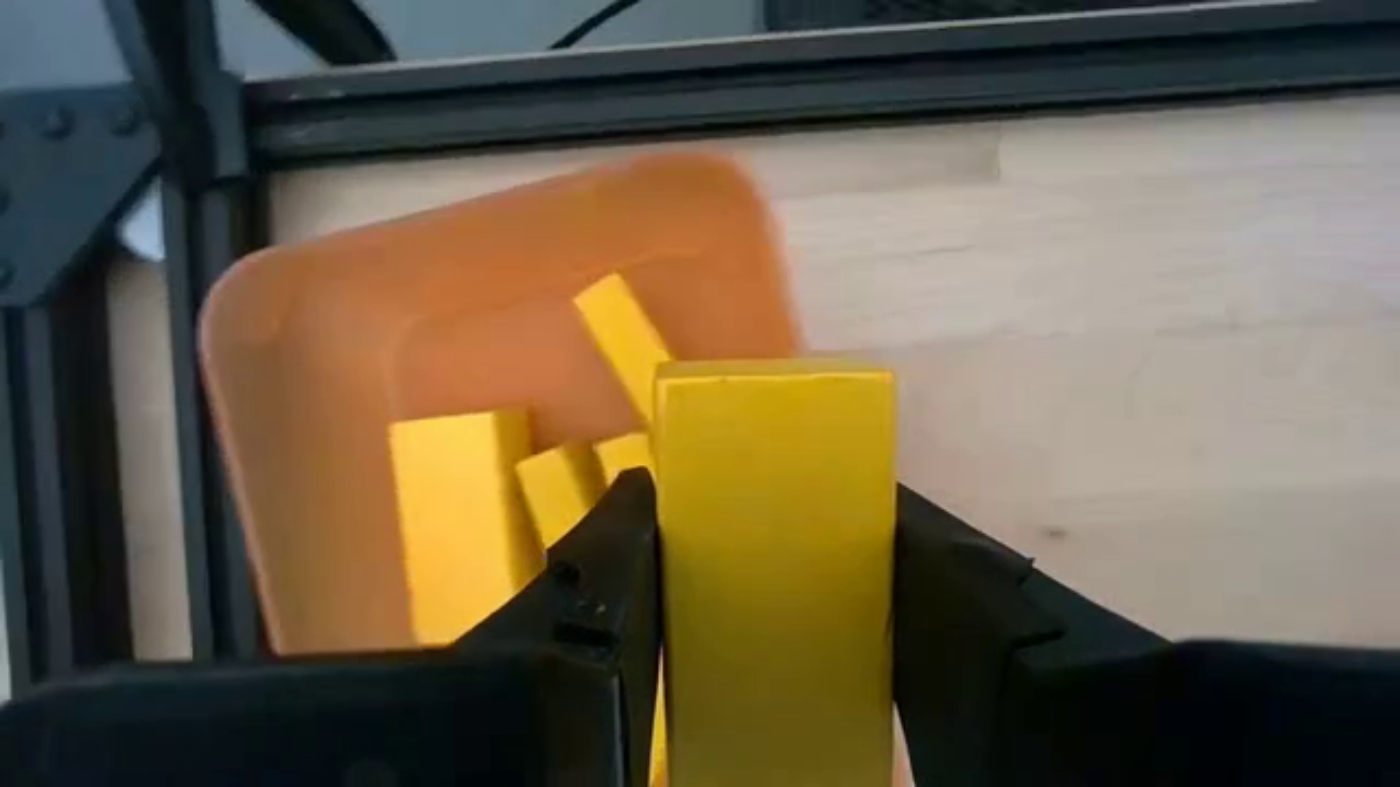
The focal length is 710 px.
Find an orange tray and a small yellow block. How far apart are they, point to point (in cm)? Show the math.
Orange tray: pixel (397, 320), depth: about 21.5 cm
Small yellow block: pixel (561, 484), depth: about 17.1 cm
Offset across the image: about 7.4 cm
Depth offset = 21.5 - 17.1 = 4.4 cm
Total distance = sqrt(offset across the image^2 + depth offset^2) = sqrt(7.4^2 + 4.4^2) = 8.6 cm
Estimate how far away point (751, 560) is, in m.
0.087
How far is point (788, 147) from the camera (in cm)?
21.3
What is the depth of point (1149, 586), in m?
0.210
